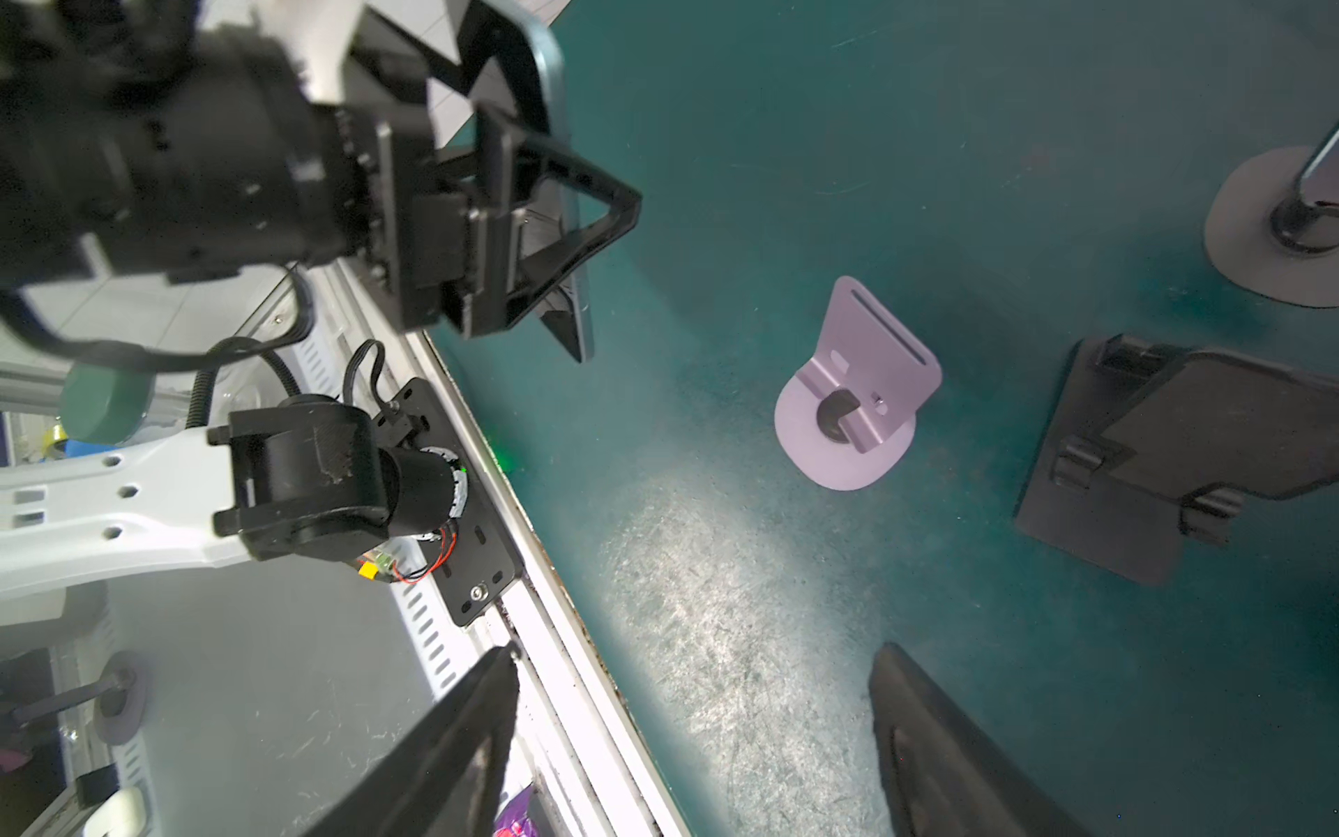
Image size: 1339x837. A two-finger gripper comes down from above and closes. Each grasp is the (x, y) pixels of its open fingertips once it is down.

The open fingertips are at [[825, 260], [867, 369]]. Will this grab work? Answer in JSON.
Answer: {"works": false, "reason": "slips"}

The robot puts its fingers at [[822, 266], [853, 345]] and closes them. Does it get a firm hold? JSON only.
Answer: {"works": false, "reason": "slips"}

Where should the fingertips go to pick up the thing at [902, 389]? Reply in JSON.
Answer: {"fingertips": [[803, 356], [889, 267]]}

